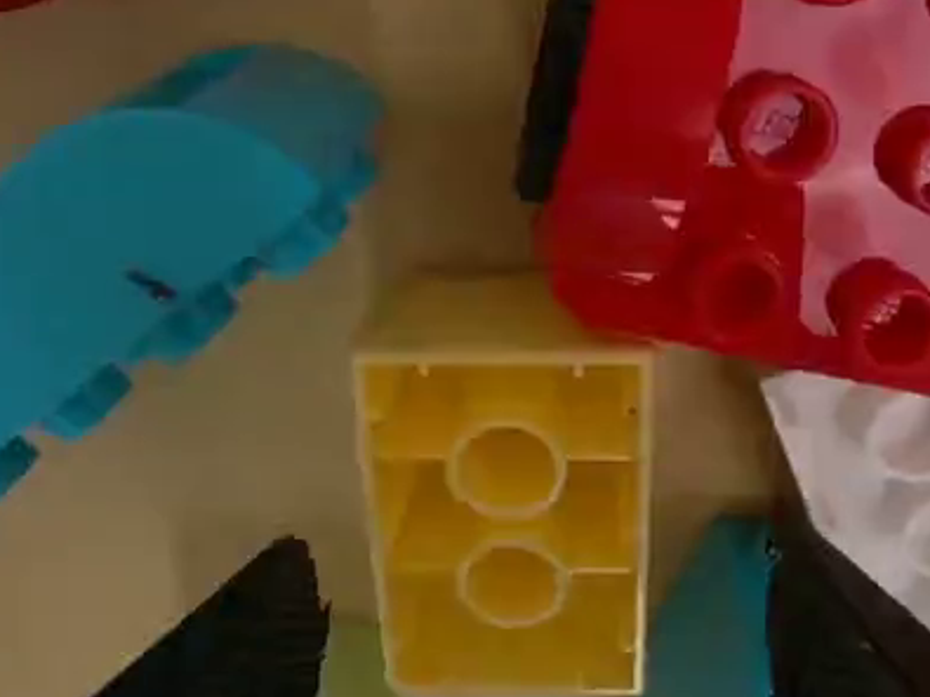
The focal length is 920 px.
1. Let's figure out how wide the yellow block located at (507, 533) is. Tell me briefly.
My estimate is 3.2 cm.
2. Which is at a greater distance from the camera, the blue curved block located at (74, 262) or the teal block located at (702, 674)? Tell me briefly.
The teal block sits farther back.
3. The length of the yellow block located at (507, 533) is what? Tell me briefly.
I'd put the yellow block located at (507, 533) at 5.0 cm.
